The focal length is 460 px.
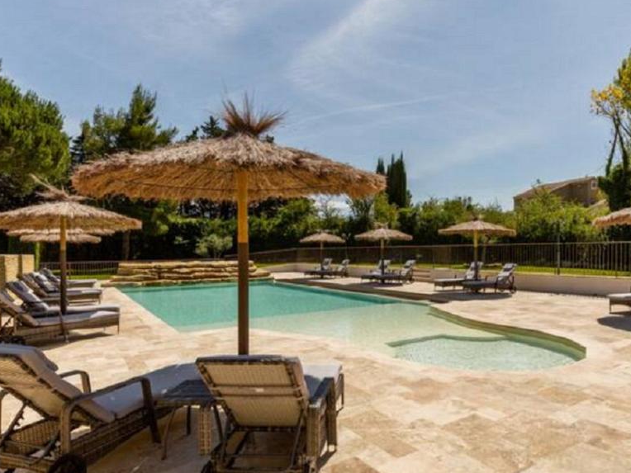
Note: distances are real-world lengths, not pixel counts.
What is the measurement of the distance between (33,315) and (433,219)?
67.9 ft

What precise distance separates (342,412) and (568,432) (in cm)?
199

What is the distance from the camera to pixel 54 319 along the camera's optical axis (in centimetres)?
832

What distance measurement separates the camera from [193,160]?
13.1 feet

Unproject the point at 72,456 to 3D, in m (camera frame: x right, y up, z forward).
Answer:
(-1.57, -1.43, 3.11)

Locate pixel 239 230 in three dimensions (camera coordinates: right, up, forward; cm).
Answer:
(-79, 6, 489)

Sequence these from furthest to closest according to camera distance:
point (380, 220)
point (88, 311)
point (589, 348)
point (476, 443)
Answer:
point (380, 220)
point (88, 311)
point (589, 348)
point (476, 443)

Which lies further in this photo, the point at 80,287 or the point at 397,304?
the point at 80,287

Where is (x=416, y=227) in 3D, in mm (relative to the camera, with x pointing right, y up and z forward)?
(5909, 537, 26079)

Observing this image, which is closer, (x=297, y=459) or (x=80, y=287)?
(x=297, y=459)

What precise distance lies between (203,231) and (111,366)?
25.7 m

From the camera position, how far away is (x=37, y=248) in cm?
2273

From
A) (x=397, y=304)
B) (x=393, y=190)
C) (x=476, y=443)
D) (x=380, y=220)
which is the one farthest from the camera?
(x=393, y=190)

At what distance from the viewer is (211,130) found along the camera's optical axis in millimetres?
43942

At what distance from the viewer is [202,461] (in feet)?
11.5

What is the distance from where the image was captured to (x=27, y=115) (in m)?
17.3

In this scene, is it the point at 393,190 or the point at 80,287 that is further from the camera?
the point at 393,190

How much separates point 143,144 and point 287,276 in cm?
1334

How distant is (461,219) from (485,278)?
10.2 m

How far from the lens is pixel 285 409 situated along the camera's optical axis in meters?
3.07

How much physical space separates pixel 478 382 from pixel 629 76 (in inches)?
962

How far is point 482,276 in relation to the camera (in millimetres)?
16718

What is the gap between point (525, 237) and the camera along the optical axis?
1974cm
